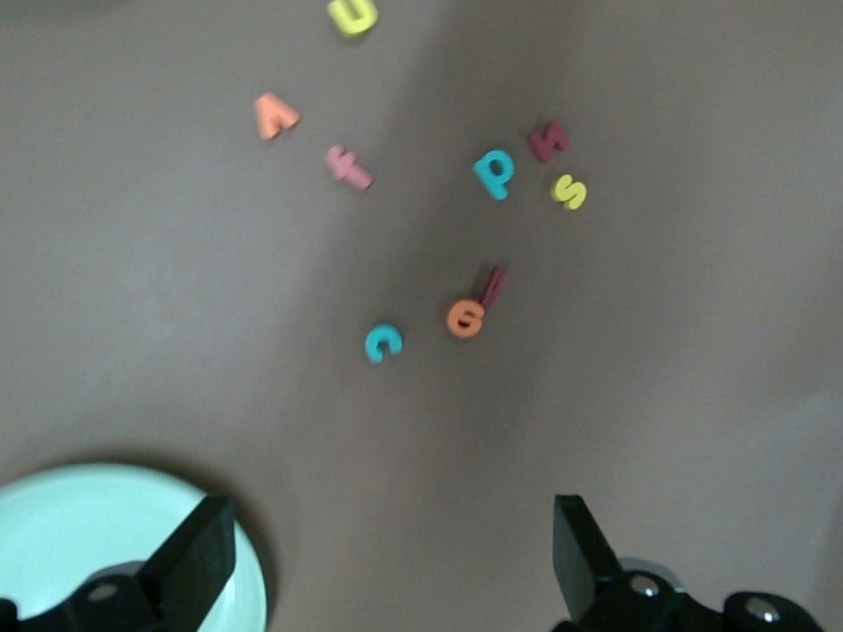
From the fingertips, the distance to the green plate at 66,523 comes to 284 millimeters.
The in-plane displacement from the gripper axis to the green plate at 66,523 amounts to 215 millimeters to the left and 90 millimeters down.
